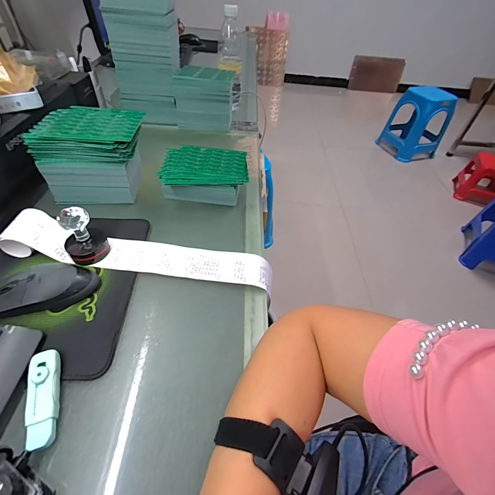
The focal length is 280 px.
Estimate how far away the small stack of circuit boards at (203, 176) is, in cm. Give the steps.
Endpoints: (159, 170), (248, 180)
Actual size ≈ 16.4 cm
Apparent size = √((248 - 159)² + (180 - 170)²) = 90 px
Depth = focal length · actual size / apparent size = 280 · 16.4 / 90 = 51.0 cm
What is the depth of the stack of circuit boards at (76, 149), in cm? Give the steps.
Endpoints: (22, 140), (137, 140)
Actual size ≈ 19.6 cm
Apparent size = 137 - 22 = 115 px
Depth = focal length · actual size / apparent size = 280 · 19.6 / 115 = 47.7 cm
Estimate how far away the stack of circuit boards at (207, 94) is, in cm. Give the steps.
Endpoints: (203, 67), (203, 130)
Actual size ≈ 15.5 cm
Apparent size = 130 - 67 = 63 px
Depth = focal length · actual size / apparent size = 280 · 15.5 / 63 = 68.9 cm
